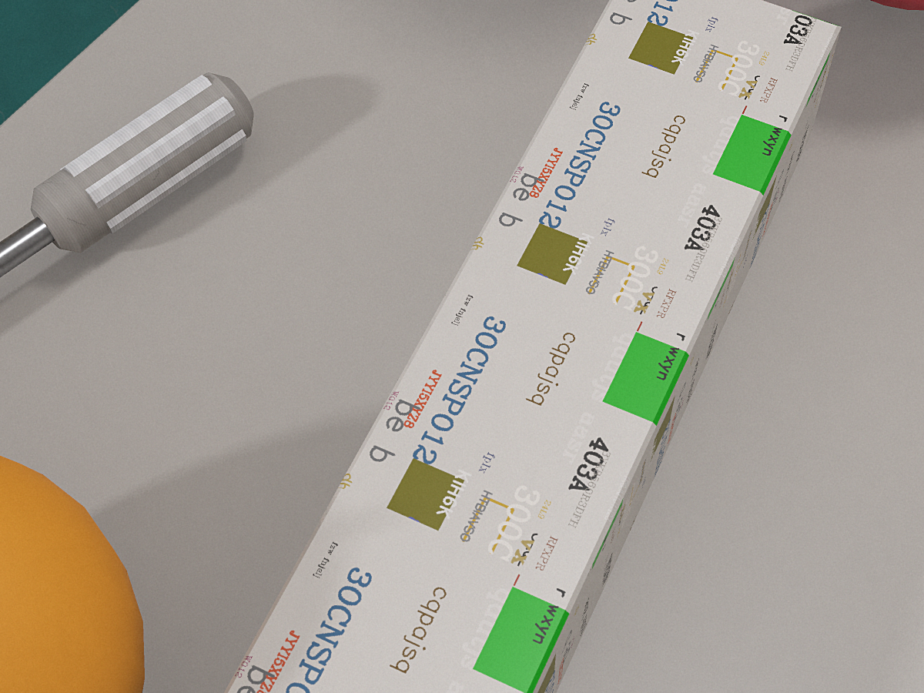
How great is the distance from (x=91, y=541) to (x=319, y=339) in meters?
0.083

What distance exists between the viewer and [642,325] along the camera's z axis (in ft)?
0.900

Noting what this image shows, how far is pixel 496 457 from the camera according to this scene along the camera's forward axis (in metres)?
0.263

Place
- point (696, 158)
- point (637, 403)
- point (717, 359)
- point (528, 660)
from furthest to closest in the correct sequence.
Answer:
point (717, 359) > point (696, 158) > point (637, 403) > point (528, 660)

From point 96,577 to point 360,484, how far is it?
4.6 centimetres

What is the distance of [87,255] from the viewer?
32.9 cm

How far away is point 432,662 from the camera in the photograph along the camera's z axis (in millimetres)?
246

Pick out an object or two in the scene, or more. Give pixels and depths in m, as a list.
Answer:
- screwdriver (133, 169): 0.320 m

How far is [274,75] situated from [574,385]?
12.2cm

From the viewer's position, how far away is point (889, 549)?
0.293m

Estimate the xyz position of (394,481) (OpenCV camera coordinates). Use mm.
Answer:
(-11, 23, 261)

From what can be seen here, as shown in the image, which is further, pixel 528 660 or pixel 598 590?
pixel 598 590

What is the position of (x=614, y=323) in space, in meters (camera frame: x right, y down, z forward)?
(0.027, -0.004, 0.275)

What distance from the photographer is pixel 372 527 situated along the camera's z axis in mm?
257

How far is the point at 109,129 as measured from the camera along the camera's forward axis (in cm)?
34.4

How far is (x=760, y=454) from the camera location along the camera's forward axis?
0.303 m

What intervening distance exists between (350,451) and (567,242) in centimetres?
6.1

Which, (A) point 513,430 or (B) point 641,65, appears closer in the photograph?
(A) point 513,430
